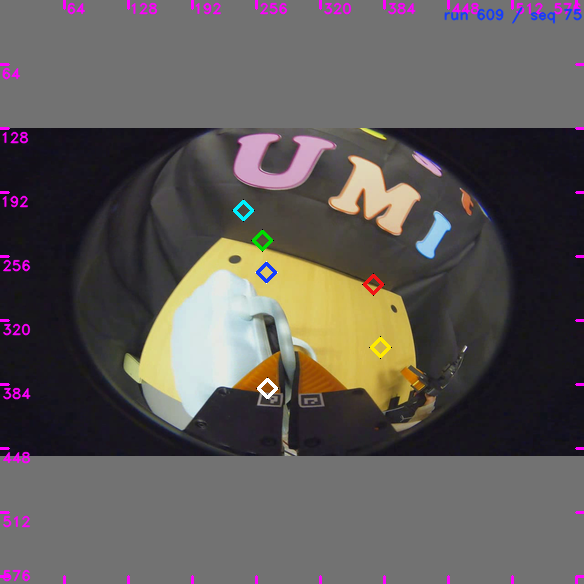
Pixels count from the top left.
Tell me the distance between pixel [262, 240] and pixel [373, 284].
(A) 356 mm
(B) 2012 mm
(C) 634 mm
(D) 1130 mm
(C)

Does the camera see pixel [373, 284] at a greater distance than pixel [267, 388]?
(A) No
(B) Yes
(B)

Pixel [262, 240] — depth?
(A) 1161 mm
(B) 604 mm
(B)

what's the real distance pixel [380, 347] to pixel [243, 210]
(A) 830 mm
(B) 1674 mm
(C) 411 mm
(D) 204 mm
(A)

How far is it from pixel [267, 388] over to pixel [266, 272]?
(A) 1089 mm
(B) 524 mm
(B)

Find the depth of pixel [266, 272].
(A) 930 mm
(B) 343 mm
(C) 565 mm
(C)

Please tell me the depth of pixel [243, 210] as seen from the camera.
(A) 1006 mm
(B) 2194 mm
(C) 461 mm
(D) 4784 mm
(C)

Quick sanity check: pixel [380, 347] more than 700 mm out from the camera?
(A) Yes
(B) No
(B)

